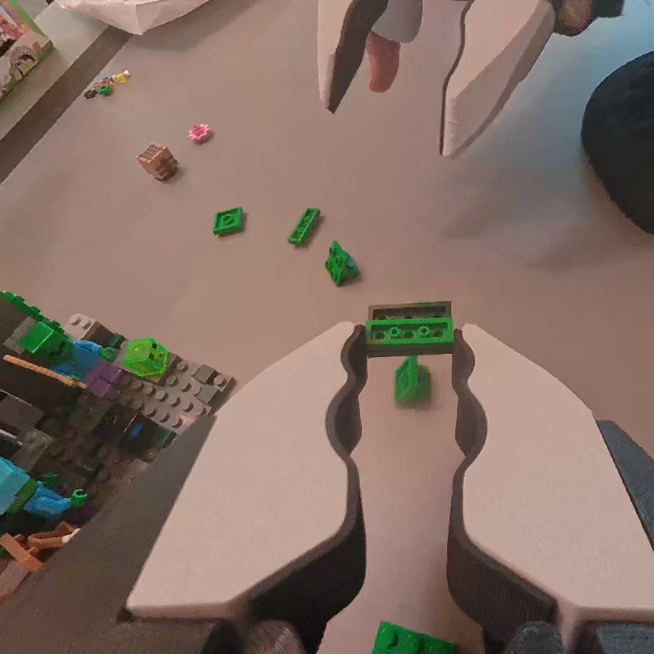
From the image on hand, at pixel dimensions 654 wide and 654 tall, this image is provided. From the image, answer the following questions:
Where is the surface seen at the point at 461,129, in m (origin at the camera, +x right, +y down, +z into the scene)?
(0.050, -0.069, 0.180)

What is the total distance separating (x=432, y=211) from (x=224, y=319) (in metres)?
0.12

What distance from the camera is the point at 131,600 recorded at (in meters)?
0.07

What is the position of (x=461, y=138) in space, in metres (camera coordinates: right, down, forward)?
(0.051, -0.067, 0.182)

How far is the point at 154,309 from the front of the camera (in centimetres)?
29.0

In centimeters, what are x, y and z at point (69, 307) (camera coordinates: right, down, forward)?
(-13.9, -0.8, 31.7)

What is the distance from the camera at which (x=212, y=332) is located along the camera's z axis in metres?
0.26

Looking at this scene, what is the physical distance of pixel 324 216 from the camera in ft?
0.94

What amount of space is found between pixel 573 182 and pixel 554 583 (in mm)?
224

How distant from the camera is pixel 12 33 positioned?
0.55m

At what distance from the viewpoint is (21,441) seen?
25.5 centimetres

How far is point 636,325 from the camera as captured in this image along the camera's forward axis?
18.0 cm

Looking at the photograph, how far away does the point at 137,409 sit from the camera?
0.24m

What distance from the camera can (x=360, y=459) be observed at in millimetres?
193
